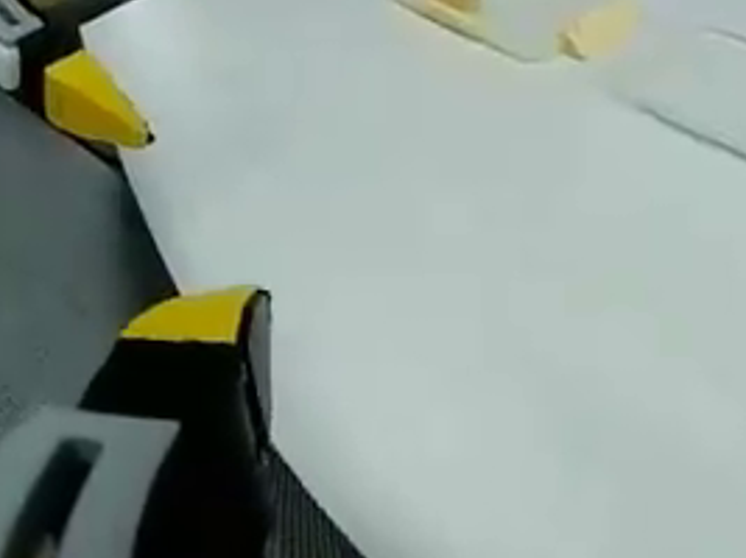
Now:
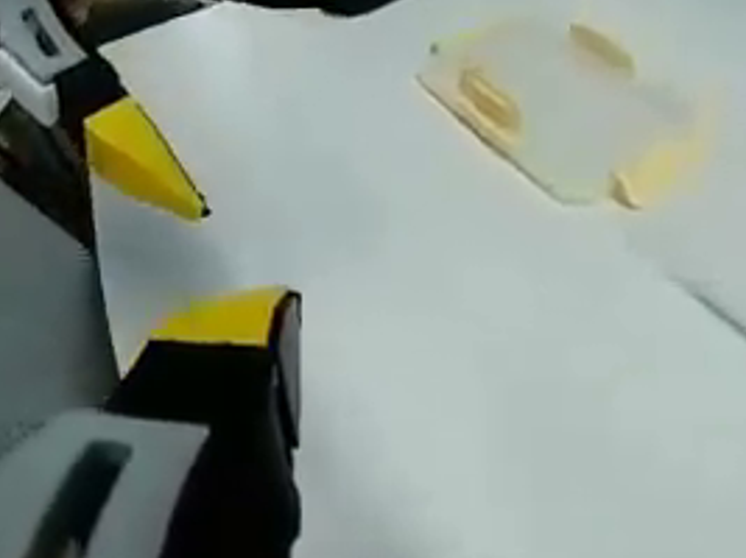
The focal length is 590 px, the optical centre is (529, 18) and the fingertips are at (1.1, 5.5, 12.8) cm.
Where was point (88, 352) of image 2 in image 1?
[130, 251]
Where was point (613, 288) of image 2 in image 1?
[578, 115]
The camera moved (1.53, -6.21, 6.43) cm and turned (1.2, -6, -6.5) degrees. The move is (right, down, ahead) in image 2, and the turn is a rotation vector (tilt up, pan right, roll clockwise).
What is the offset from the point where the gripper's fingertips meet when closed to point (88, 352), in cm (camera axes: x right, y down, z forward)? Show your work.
Match in image 1: (130, 251)
Lens distortion: too large to triangulate
Estimated depth ≈ 19.3 cm
Right of the camera ≈ -21.7 cm
Down from the camera ≈ 16.5 cm
From the fingertips = (right, down, depth) − fingertips = (-21.7, 16.5, 19.3) − (1.1, 5.5, 12.8) = (-22.8, 11.0, 6.5) cm
Is that point where the fingertips would close? no
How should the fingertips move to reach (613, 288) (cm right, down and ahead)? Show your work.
Match in image 1: (578, 115)
Lens distortion: too large to triangulate
Estimated depth ≈ 25.8 cm
Right of the camera ≈ 4.0 cm
Down from the camera ≈ 12.9 cm
From the fingertips = (right, down, depth) − fingertips = (4.0, 12.9, 25.8) − (1.1, 5.5, 12.8) = (2.9, 7.4, 13.0) cm
Is that point where the fingertips would close? no
